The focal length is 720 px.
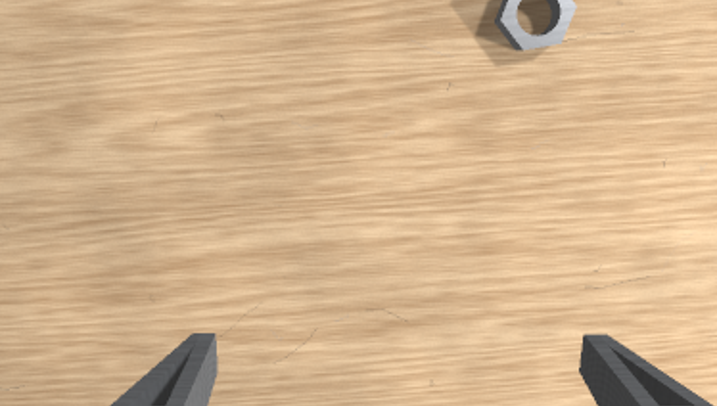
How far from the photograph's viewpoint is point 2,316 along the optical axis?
1.046 ft

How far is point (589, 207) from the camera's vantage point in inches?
12.28

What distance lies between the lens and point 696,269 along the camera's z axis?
31.7 centimetres

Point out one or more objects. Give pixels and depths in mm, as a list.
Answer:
- nut (556, 4): 287 mm

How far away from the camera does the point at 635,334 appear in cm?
32.2

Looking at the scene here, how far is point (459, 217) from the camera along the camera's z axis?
0.312 meters

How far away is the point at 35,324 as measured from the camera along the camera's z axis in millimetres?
320
